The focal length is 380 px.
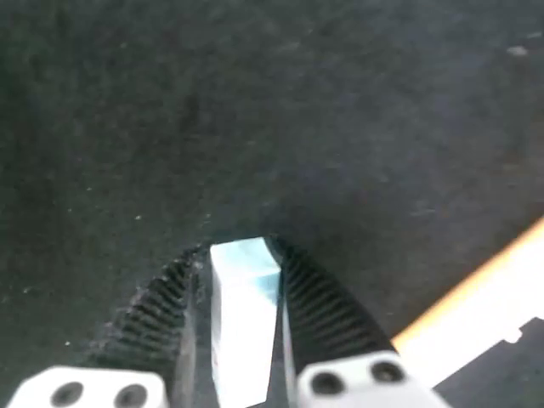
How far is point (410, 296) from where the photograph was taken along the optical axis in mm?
133

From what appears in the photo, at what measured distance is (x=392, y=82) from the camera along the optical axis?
0.340 feet

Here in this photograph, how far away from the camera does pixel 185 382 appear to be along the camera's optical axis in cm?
8.9

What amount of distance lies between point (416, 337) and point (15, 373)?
15.6 centimetres

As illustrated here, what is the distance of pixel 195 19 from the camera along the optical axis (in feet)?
0.32

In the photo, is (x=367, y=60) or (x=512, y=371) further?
(x=512, y=371)

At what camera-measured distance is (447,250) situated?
12.5 cm

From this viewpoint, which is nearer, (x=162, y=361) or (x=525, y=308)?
(x=162, y=361)

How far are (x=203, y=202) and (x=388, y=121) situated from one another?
6.0 centimetres

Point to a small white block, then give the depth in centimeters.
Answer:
(244, 326), 12.1 centimeters

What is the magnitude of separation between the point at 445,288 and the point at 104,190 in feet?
0.38

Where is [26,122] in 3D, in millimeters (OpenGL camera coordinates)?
(-68, 22, -110)

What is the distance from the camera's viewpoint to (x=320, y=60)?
0.10m

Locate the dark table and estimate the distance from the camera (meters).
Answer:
[254,101], 0.107 meters

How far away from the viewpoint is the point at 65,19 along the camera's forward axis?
0.324 feet

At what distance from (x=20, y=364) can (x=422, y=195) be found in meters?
0.16

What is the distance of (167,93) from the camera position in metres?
0.11

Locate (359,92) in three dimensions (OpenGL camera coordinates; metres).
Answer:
(0.026, 0.029, -0.105)

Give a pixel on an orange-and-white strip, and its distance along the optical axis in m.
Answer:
(476, 297), 0.126 m
